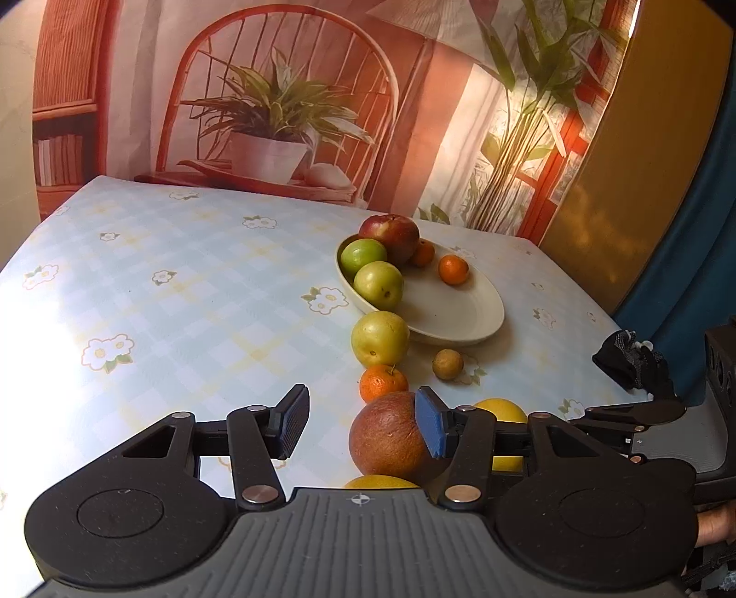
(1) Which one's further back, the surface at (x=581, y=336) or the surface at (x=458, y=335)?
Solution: surface at (x=581, y=336)
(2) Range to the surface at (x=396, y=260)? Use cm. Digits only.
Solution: 35.9
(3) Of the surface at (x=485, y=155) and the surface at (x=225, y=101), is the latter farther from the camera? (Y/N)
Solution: N
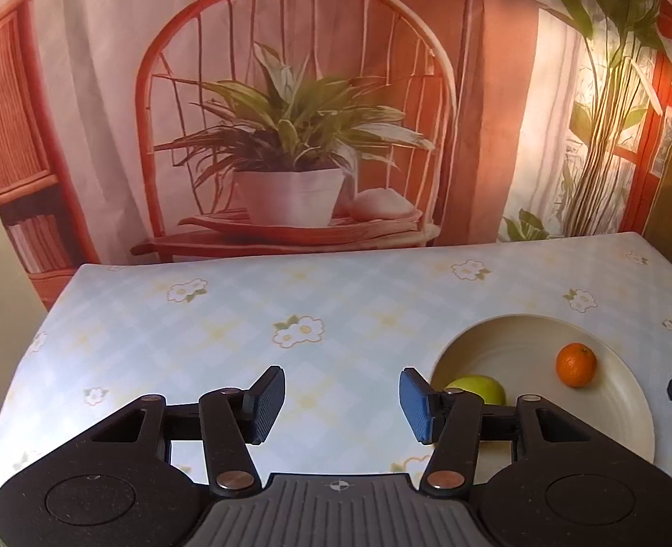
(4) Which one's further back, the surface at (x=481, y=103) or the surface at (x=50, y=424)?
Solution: surface at (x=481, y=103)
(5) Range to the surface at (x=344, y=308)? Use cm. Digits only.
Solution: 31.3
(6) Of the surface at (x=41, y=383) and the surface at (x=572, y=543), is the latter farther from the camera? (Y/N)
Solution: N
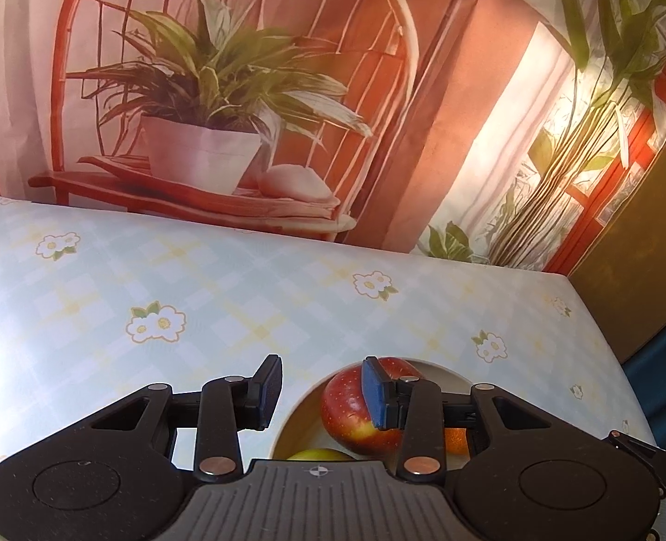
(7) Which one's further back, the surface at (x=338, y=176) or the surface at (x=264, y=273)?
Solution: surface at (x=338, y=176)
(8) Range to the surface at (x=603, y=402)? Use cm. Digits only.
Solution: 29.4
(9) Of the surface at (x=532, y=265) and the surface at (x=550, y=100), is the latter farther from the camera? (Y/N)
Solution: N
